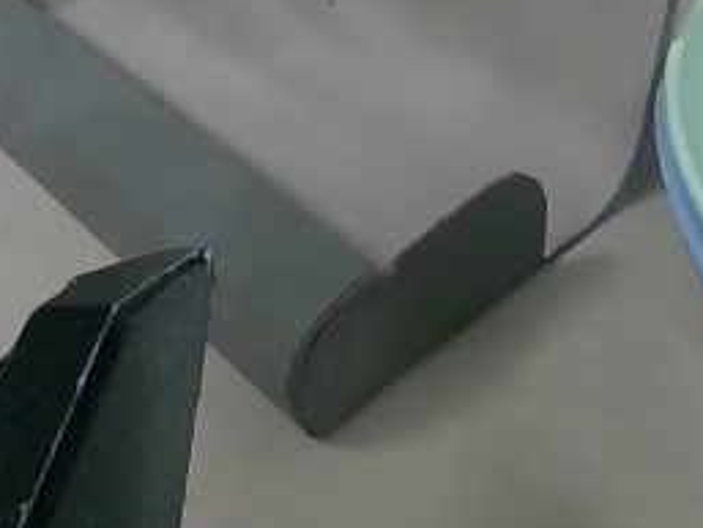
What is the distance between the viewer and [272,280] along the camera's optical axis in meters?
0.159

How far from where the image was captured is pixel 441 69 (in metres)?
0.235

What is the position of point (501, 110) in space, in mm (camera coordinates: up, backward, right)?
(32, -224, 32)

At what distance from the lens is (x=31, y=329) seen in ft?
0.259

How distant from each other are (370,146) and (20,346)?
147mm

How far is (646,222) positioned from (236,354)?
0.082m

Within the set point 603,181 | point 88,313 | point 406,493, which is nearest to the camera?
point 88,313

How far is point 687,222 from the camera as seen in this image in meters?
0.152

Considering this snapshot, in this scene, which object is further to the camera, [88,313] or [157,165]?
[157,165]

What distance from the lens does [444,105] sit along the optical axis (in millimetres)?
227

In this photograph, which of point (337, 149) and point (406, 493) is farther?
point (337, 149)

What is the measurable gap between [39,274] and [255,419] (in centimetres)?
5.6

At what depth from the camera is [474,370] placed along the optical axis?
0.580 feet

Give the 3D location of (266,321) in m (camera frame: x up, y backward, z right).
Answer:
(-0.008, -0.157, -0.012)

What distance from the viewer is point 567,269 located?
19.1 centimetres

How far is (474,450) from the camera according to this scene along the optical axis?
167 millimetres

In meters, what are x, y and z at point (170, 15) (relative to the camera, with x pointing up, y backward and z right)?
(0.060, -0.257, -0.044)

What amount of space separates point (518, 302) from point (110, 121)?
78 mm

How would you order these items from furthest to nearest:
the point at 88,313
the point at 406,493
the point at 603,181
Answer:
the point at 603,181 > the point at 406,493 > the point at 88,313

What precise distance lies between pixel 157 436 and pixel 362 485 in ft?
0.268

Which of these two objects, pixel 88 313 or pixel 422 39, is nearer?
pixel 88 313

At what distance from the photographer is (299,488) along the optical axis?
0.539 ft

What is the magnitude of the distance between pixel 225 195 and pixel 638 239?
7.6cm
